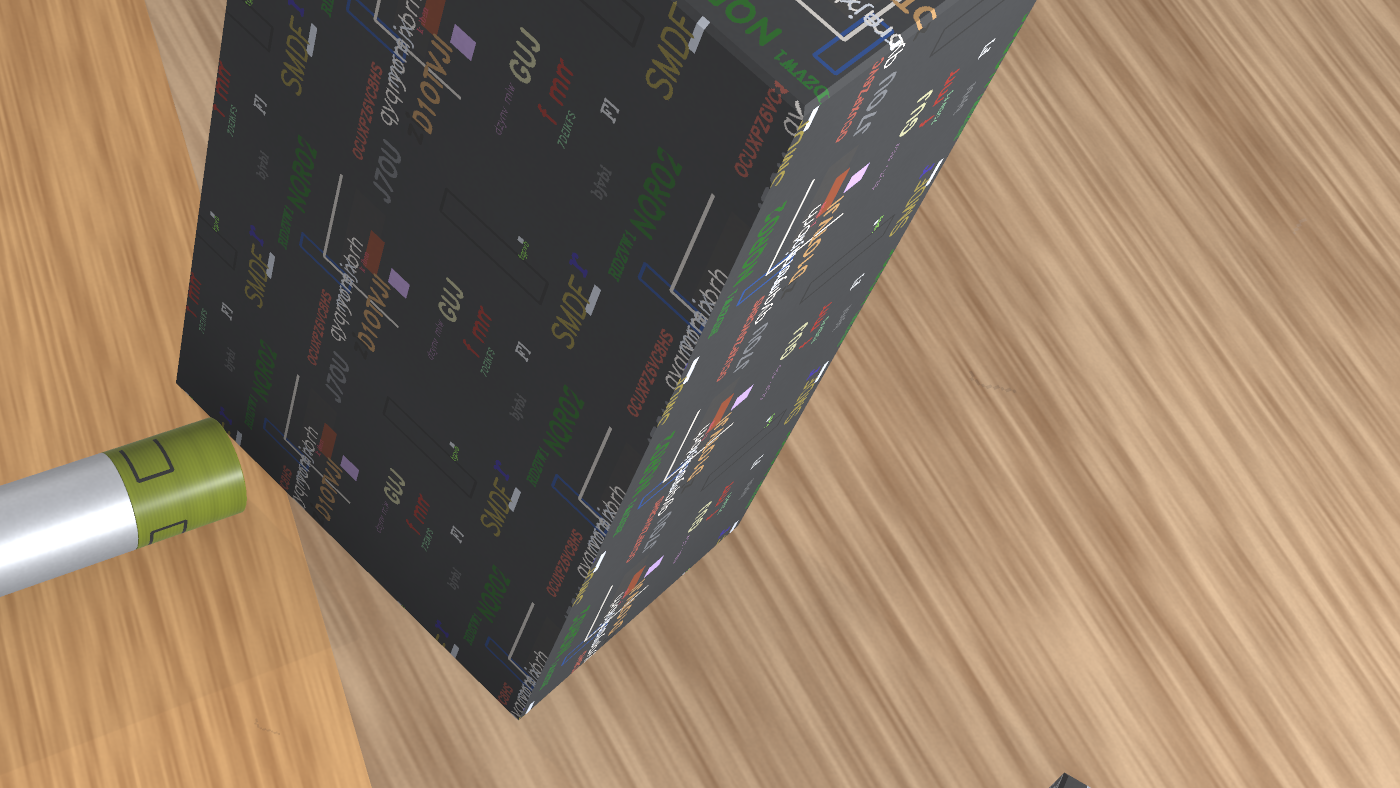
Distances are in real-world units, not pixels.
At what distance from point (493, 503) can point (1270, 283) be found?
0.733ft

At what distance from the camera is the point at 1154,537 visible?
1.551 ft

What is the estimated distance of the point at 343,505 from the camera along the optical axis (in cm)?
41.1

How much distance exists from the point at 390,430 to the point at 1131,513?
0.556 ft

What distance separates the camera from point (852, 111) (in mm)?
286

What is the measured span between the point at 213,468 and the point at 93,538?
24 mm

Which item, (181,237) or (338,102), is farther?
(181,237)

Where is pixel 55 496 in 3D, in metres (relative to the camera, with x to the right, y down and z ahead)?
(-0.111, 0.018, 0.393)

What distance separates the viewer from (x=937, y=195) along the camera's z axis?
19.97 inches

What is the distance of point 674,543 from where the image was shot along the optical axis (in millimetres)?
406

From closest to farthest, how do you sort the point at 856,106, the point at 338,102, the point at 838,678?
the point at 856,106 → the point at 338,102 → the point at 838,678

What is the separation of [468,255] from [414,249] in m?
0.013

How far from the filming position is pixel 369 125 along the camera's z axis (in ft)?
1.099

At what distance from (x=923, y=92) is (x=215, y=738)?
0.578 ft

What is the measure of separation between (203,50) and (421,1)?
0.180 m

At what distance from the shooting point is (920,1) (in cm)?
28.4

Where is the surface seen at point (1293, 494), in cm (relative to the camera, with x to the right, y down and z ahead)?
(12.7, 2.2, 48.8)

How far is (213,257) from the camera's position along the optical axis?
0.392 m

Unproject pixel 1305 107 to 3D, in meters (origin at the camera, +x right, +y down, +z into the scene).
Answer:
(0.147, -0.069, 0.553)

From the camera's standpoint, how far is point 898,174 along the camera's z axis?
0.332 m

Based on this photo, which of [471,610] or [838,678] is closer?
[471,610]

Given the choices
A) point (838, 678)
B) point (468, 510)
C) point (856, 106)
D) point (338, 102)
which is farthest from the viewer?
point (838, 678)
